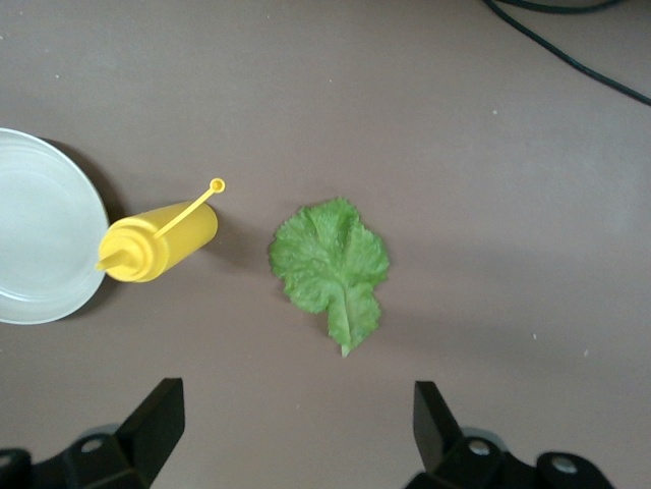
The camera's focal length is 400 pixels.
1. In comparison with the yellow bottle, is the leaf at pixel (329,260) positioned left or right in the photo?
Right.
2. Is the leaf narrow enough for fingers limited to a 3.9 inches opening?
No.
3. In the wrist camera image, does the leaf need to be moved right or left to be at the plate at pixel (53,214)?
Left.
